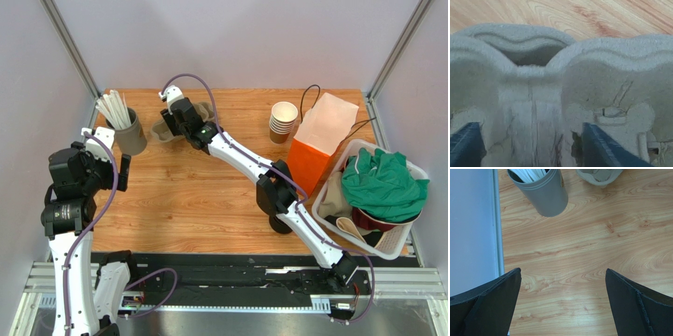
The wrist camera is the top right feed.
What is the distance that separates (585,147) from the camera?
0.133 metres

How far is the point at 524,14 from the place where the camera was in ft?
0.961

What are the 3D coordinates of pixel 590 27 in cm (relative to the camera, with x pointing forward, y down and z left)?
(30.2, -4.9, -2.4)

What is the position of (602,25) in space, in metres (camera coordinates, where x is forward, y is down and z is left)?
(0.306, -0.051, -0.035)

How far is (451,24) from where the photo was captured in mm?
277

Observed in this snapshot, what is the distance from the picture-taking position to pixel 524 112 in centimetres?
13.7

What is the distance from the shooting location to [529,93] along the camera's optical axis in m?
0.138

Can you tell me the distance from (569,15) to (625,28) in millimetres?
51

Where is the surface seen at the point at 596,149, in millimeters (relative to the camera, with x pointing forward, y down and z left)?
(113, 21, -11)

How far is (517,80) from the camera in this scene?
0.137m

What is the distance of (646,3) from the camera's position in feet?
1.055

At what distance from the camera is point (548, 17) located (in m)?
0.297

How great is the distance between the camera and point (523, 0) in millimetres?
297
